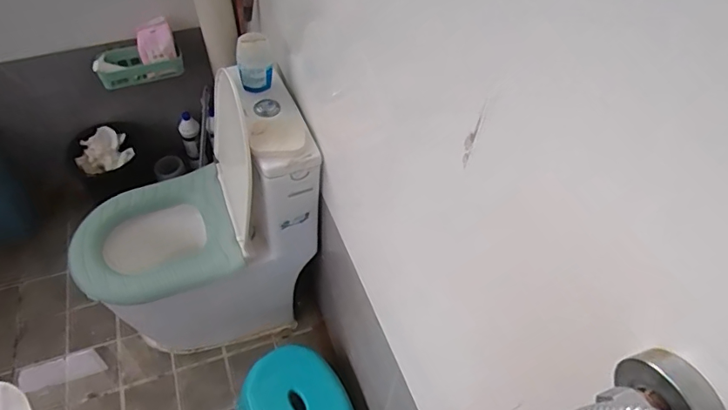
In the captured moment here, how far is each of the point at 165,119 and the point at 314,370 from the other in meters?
1.086

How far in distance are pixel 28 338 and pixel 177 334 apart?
1.547ft

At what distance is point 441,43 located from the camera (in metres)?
1.077

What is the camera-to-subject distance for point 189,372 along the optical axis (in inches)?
56.63

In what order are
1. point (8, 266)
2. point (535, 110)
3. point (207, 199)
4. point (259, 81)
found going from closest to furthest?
1. point (535, 110)
2. point (259, 81)
3. point (207, 199)
4. point (8, 266)

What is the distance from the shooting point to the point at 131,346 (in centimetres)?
144.7

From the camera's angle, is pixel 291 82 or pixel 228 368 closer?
pixel 291 82

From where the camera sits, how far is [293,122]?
102.6 centimetres

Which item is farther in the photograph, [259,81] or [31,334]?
[31,334]

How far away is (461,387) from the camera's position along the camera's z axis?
0.835 metres

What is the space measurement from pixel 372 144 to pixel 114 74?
3.031 feet

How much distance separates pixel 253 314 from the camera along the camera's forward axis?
147.5cm

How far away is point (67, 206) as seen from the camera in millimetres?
1665

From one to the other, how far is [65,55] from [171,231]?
2.243ft

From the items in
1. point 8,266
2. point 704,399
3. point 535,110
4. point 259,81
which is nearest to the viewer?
point 704,399

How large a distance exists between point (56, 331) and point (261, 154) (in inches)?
39.39

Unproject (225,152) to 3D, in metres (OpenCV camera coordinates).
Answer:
(-0.392, -0.147, 1.351)

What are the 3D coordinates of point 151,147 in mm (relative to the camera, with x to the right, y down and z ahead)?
(-802, -216, 1776)

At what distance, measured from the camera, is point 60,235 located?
1662 millimetres

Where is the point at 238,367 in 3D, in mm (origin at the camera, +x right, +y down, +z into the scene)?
(-376, 477, 1460)

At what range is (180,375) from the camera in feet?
4.695

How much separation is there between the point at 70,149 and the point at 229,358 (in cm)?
91.6

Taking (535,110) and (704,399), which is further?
(535,110)
